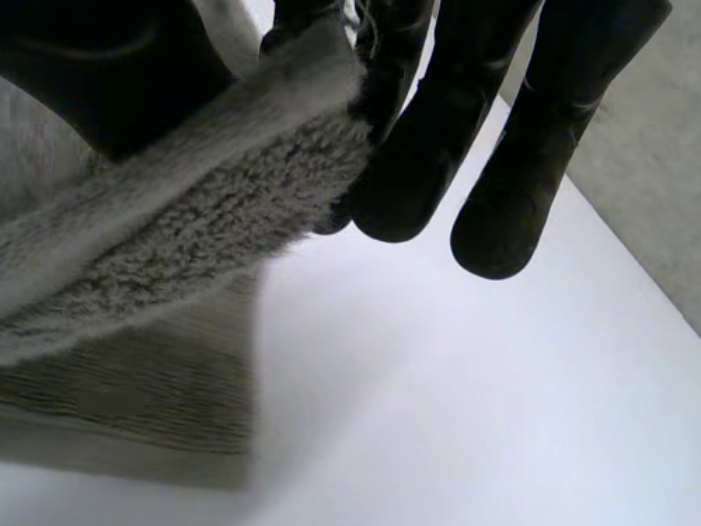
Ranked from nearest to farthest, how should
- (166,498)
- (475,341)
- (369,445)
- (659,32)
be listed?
(166,498) → (369,445) → (475,341) → (659,32)

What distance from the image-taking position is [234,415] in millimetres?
248

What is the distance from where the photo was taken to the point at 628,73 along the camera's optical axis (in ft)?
2.029

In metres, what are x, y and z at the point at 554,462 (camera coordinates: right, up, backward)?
(0.132, -0.129, -0.360)

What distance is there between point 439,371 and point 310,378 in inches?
3.81

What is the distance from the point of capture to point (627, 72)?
2.033 feet

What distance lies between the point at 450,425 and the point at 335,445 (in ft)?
0.277

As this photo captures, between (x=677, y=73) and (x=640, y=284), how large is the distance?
0.223 m

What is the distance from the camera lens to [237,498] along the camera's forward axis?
0.228 m

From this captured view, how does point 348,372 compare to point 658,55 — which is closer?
point 348,372

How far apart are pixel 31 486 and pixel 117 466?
0.030 m

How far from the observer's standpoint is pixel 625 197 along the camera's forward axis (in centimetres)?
65.4

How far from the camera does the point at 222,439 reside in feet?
0.781

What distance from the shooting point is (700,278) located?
630 mm

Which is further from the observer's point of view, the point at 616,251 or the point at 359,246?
the point at 616,251

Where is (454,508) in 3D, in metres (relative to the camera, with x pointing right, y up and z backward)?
(0.055, -0.130, -0.293)

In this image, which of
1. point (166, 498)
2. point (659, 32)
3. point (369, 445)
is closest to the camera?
point (166, 498)

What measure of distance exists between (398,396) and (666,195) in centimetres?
47.4

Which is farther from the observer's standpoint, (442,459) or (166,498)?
(442,459)

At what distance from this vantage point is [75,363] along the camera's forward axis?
0.716 feet

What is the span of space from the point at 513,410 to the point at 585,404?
8.7 centimetres

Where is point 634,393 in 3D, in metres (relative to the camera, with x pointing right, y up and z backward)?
(0.239, -0.110, -0.475)

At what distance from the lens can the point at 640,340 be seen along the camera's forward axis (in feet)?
1.780
